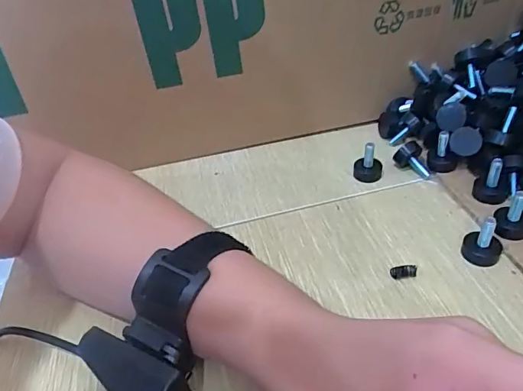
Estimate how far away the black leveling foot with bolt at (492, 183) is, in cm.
33.4
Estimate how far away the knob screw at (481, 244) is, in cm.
29.5
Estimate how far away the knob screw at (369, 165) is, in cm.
37.6
